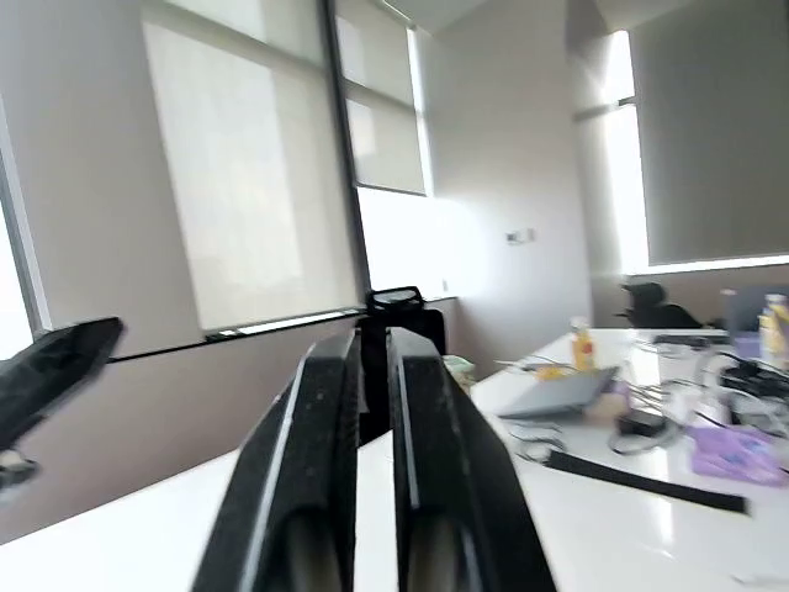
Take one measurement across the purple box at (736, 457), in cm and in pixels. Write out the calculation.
Real size ≈ 8.6 cm
Opposite edges: (733, 480), (741, 428)
Apparent size = √((741 − 733)² + (480 − 428)²) = 53 px
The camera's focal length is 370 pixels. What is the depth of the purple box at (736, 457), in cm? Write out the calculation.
Distance from the camera = focal length × real size ÷ apparent size = 370 × 8.6 ÷ 53 = 60.0 cm
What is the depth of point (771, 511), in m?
0.515
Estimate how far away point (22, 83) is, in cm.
109.3
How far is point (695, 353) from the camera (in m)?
1.270
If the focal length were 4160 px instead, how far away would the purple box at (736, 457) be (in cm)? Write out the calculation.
Distance from the camera = focal length × real size ÷ apparent size = 4160 × 8.6 ÷ 53 = 675.0 cm
